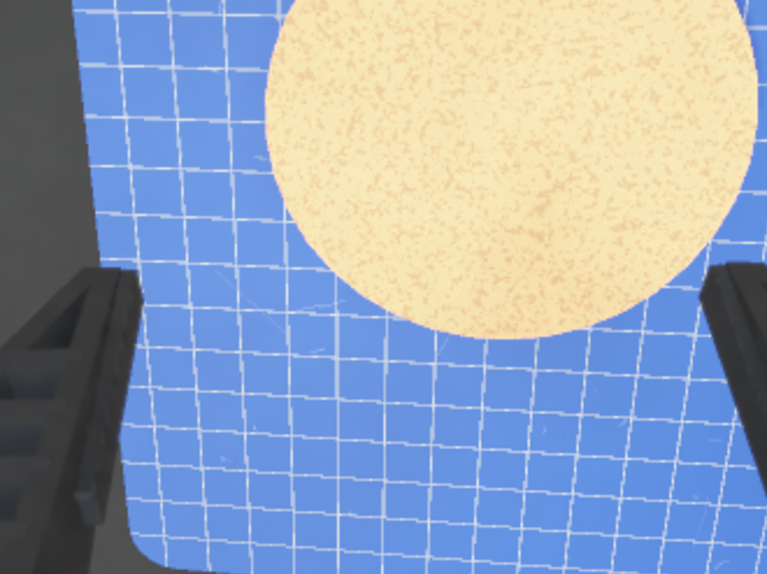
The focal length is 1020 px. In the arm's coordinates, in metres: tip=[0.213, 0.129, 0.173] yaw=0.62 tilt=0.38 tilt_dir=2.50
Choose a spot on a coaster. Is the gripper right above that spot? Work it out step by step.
Coaster: at (512, 105)
Spot straight below the gripper: (442, 97)
Error right in the picture ≈ 0.014 m
Error up in the picture ≈ -0.001 m
Picture right, in the arm's axes = (cos(yaw), sin(yaw)) = (cos(0.62), sin(0.62)) = (0.814, 0.581)
Picture up, in the arm's axes = (-sin(yaw), cos(yaw)) = (-0.581, 0.814)
Move = error right × picture right + error up × picture up = 0.014 × (0.814, 0.581) + (-0.001) × (-0.581, 0.814) = (0.012, 0.007) m
New position = tip + move = (0.213, 0.129) + (0.012, 0.007) = (0.225, 0.136) m
Distance to move = √(0.012² + 0.007²) = 0.014 m
Lined up (within 0.02 m)? 0.014 < 0.02, so yes
